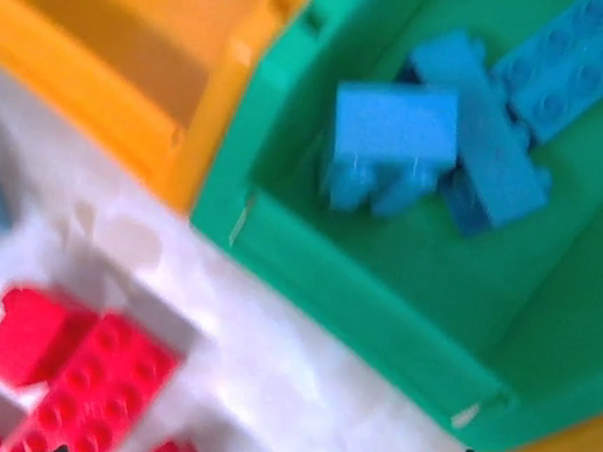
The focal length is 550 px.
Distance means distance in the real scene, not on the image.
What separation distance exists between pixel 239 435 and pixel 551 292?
12.1cm

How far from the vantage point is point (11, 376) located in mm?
169

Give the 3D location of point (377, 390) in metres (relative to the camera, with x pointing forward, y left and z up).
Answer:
(0.202, -0.028, -0.061)

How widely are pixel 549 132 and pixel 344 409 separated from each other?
0.394ft

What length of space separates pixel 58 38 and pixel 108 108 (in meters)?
0.027

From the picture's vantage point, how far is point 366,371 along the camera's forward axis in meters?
0.203

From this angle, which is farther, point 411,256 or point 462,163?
point 411,256

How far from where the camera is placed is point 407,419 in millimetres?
201

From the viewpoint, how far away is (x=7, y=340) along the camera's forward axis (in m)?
0.171

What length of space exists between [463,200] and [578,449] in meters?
0.084

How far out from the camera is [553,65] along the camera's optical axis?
0.651 ft

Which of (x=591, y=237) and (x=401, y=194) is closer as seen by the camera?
(x=401, y=194)

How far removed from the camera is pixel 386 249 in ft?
0.679

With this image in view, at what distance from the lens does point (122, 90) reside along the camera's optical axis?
0.172 metres

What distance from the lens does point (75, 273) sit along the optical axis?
0.205m

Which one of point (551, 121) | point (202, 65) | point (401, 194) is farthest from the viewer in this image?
point (202, 65)

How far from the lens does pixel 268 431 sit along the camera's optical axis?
198 mm

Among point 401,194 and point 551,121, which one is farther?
point 551,121

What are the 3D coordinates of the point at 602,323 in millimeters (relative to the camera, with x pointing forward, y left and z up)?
(150, -79, -26)

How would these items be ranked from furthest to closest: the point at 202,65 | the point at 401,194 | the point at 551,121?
1. the point at 202,65
2. the point at 551,121
3. the point at 401,194

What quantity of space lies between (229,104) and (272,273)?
0.054 metres

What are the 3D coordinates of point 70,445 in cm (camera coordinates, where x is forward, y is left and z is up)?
(17.6, 7.8, -7.4)

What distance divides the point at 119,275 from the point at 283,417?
8.2cm
